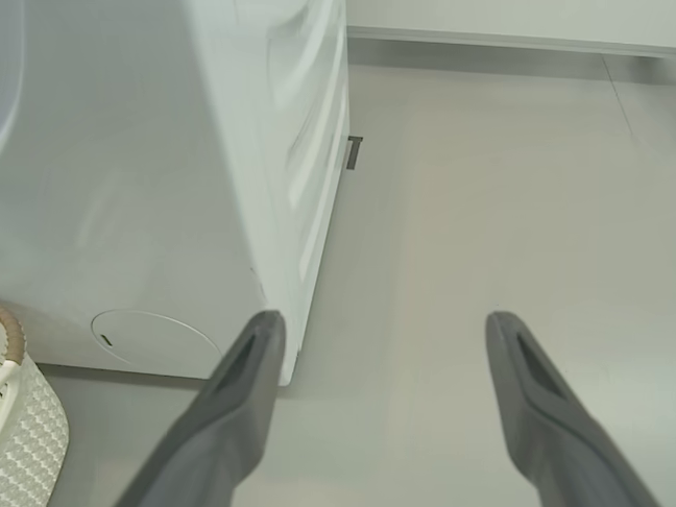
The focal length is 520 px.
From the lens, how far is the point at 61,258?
38.6cm

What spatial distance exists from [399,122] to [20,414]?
2.410ft

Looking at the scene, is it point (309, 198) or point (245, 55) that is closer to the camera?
point (245, 55)

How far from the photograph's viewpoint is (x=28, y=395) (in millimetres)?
406

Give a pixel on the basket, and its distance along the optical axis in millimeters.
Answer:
(11, 458), 378 millimeters

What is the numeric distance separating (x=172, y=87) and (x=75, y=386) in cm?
39.5

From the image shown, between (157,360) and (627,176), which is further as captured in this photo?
(627,176)

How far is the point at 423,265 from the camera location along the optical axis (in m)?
0.662

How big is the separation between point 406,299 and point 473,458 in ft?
0.704

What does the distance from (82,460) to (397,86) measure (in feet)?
2.753

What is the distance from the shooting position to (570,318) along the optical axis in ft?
1.927

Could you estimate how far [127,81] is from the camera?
278mm

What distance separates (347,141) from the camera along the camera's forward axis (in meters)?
0.885

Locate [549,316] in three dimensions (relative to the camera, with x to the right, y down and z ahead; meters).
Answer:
(0.250, 0.075, 0.591)

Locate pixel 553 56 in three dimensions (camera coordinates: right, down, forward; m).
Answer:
(0.445, -0.406, 1.090)

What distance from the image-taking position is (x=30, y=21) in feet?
0.855

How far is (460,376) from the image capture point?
0.536m

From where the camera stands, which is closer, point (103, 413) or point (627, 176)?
point (103, 413)
